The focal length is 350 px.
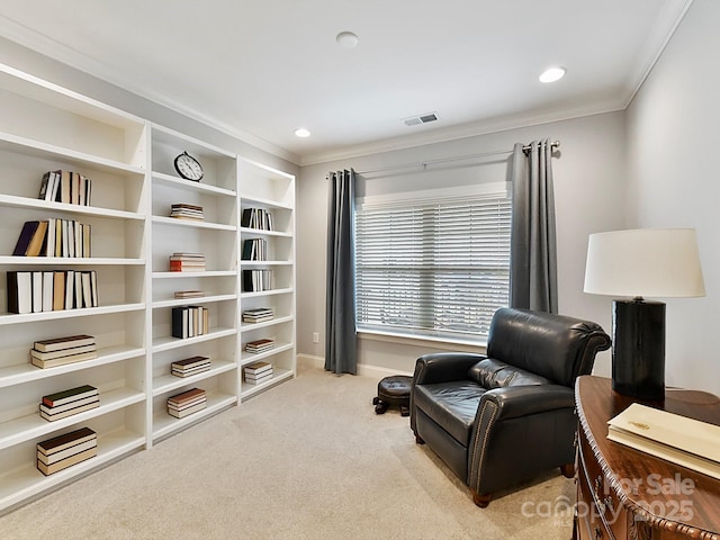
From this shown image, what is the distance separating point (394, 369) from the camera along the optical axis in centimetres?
388

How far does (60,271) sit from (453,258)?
3.15 m

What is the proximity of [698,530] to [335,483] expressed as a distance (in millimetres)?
1773

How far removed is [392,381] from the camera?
321 centimetres

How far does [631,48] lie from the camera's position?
7.12 feet

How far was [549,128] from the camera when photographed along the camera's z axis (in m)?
3.09

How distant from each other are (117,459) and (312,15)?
2978mm

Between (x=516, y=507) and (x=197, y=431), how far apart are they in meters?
2.26

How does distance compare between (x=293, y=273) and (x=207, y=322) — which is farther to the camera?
(x=293, y=273)

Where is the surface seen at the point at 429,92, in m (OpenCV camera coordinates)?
(0.55, -1.42, 2.76)

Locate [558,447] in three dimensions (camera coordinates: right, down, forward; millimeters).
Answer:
(1132, 1010, 1967)

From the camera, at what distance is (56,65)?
219 centimetres

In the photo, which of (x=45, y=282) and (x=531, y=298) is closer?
(x=45, y=282)

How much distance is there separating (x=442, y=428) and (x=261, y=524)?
3.62ft

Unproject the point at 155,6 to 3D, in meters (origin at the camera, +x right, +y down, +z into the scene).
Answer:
(-1.09, -1.41, 1.84)

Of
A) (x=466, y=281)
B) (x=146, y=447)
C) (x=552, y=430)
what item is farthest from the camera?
(x=466, y=281)

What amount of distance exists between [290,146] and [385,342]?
2.51m

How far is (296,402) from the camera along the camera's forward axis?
3225 millimetres

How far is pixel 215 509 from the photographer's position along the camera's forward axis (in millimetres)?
1829

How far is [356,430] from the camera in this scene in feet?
8.85

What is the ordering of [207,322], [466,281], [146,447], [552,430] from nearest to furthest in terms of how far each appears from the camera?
[552,430] < [146,447] < [207,322] < [466,281]

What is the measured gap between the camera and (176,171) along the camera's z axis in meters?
2.86
